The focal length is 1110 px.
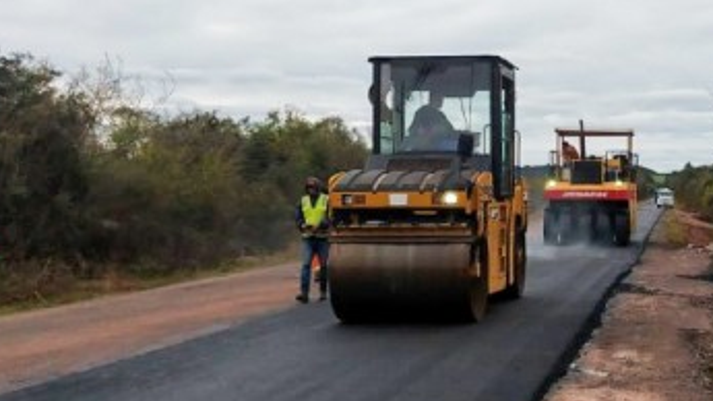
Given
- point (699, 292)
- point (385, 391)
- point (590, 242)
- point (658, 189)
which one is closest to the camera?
point (385, 391)

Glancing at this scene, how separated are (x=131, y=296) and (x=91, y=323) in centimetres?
446

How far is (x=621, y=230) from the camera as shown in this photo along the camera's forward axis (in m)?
27.5

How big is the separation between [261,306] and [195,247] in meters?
10.7

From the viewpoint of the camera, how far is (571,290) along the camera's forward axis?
52.6 feet

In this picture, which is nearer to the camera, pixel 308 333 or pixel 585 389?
pixel 585 389

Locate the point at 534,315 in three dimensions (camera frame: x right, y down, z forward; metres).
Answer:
(2.09, 1.36, 12.99)

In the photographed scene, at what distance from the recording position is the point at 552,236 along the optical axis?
28.3 meters

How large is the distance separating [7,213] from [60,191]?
143cm

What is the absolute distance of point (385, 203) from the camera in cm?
1179

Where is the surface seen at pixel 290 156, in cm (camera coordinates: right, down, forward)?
(-211, -148, 3754)

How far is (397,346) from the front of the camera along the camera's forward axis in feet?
35.3

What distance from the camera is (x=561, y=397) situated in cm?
838

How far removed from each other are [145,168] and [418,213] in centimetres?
1431

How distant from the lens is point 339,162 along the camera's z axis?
127ft

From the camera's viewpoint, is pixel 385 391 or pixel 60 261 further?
pixel 60 261

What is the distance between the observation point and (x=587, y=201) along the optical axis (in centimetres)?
2757

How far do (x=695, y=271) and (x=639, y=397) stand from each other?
13064 mm

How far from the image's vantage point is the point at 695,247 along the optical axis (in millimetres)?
28341

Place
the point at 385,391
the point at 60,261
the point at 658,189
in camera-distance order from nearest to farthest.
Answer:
the point at 385,391 < the point at 60,261 < the point at 658,189

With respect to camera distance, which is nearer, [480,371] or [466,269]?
[480,371]

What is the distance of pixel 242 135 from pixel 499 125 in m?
23.9

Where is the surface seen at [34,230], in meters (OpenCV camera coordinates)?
(-5.83, 0.53, 21.77)
